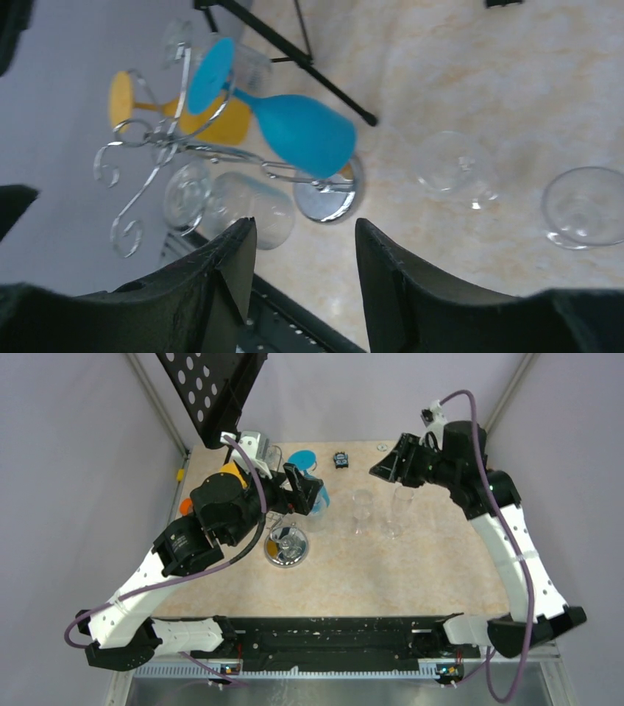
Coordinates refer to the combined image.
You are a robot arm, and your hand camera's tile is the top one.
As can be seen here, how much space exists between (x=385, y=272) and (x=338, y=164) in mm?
275

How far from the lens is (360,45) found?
0.600m

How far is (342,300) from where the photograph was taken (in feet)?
1.771

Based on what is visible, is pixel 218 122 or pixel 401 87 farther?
pixel 401 87

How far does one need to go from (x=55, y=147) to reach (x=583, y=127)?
0.898 meters

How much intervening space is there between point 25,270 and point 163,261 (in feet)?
0.956

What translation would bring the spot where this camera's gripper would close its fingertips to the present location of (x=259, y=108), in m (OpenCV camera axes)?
(-0.048, -0.090, 0.168)

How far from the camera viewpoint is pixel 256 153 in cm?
72.7

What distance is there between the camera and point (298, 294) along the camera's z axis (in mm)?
595

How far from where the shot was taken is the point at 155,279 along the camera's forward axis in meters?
0.076

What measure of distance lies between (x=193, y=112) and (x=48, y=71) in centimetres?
54.2

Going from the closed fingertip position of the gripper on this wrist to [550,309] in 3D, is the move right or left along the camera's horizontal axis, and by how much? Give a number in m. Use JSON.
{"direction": "right", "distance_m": 0.029}

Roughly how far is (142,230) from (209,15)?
59.6 centimetres

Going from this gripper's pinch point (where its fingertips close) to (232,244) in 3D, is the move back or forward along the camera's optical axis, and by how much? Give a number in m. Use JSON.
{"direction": "back", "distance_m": 0.043}

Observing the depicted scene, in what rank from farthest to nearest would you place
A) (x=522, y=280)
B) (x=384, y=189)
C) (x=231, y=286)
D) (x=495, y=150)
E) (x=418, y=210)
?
(x=384, y=189) > (x=418, y=210) > (x=495, y=150) > (x=522, y=280) > (x=231, y=286)

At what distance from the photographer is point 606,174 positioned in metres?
0.208

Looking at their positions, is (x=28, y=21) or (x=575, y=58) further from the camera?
(x=575, y=58)

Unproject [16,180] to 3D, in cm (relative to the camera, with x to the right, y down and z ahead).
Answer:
(-58.0, 0.5, 61.5)

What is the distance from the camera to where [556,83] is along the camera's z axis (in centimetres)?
40.4

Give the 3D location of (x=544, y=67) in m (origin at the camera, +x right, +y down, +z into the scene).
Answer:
(0.306, -0.147, 0.415)

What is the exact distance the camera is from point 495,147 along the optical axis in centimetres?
43.6

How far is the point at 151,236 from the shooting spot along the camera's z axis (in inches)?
33.65

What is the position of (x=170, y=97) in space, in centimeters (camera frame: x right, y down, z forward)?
(-35.5, -20.5, 79.2)

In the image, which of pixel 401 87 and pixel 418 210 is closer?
pixel 418 210

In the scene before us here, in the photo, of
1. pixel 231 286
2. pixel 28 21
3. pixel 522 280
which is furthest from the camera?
pixel 522 280

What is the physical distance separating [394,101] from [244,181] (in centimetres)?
33.7

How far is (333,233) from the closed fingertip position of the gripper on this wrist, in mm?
432
